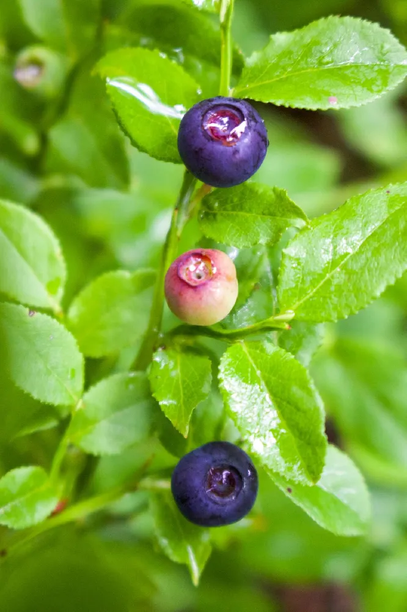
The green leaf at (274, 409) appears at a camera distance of 8 centimeters.
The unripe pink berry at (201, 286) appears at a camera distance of 8 centimeters.
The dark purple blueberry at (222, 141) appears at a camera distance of 8 centimeters.
